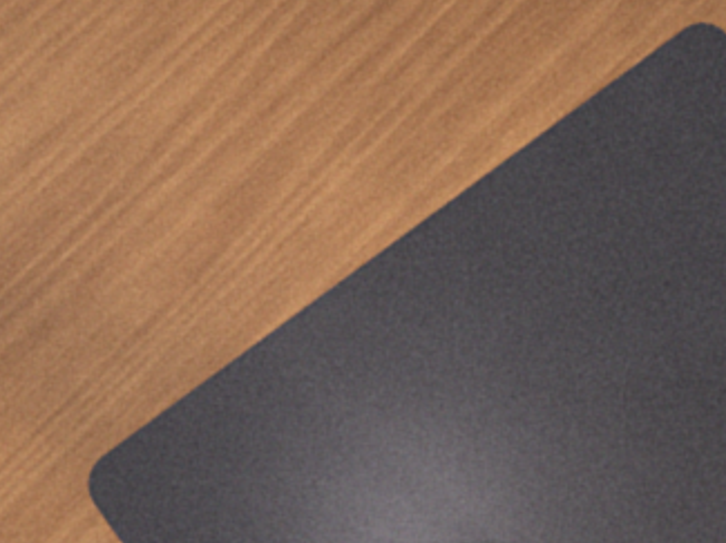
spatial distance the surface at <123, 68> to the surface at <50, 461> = 0.176 m.
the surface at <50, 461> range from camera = 0.398 m.
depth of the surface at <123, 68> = 0.441 m.
